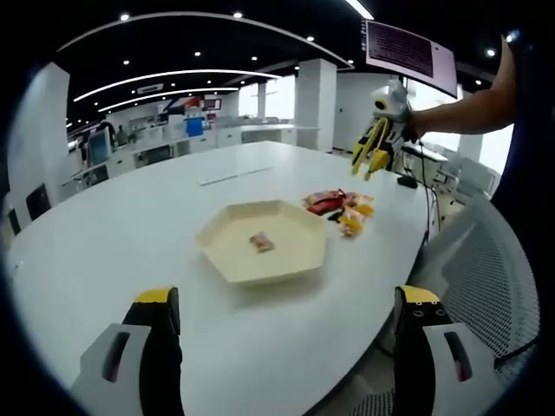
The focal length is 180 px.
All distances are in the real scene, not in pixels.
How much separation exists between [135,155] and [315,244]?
2609mm

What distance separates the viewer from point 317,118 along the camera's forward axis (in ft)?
12.90

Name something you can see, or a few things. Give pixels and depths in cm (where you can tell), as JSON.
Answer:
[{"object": "counter", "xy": [130, 235], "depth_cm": 29.7}, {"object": "snack packets", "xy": [342, 207]}, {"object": "tray", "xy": [265, 243], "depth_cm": 29.7}]

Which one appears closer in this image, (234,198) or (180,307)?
(180,307)

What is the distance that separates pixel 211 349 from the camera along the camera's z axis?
14.3cm

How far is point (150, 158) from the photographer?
2536 millimetres

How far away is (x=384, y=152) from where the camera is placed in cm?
29.2

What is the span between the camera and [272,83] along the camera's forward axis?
5.07 metres

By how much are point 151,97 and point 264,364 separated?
7664 mm

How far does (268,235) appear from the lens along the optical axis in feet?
1.06

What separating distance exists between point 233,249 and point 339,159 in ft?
2.62

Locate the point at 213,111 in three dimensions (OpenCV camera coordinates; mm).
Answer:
(-2135, -2983, 4613)

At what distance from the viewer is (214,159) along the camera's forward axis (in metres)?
0.85

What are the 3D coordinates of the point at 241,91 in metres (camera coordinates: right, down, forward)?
(-1.644, -4.508, 5.718)

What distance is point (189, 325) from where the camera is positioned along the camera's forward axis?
0.539 ft

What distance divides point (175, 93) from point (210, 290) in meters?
7.55

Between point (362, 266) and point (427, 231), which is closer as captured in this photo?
point (362, 266)

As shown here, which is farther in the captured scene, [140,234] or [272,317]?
[140,234]
